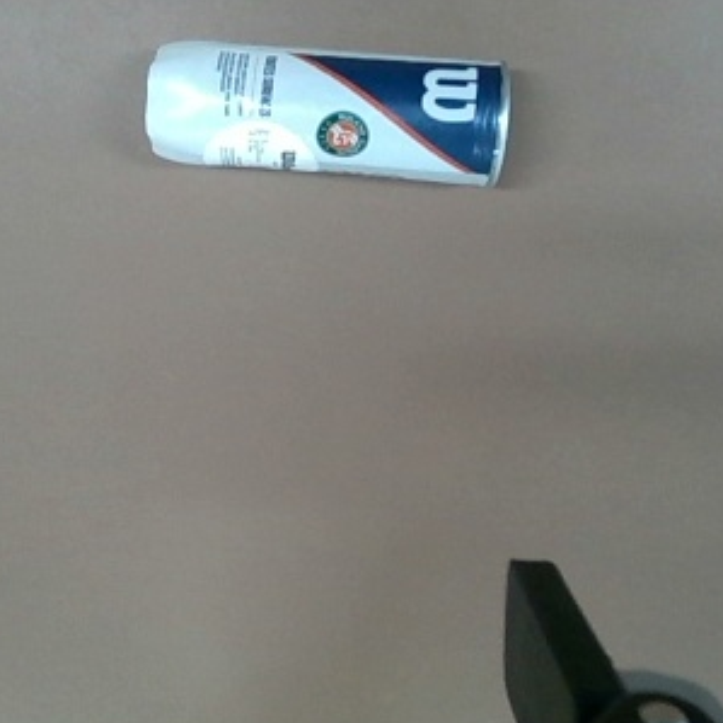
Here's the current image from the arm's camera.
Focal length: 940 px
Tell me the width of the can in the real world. roughly 6.9 cm
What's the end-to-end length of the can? roughly 20.6 cm
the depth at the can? roughly 54.2 cm
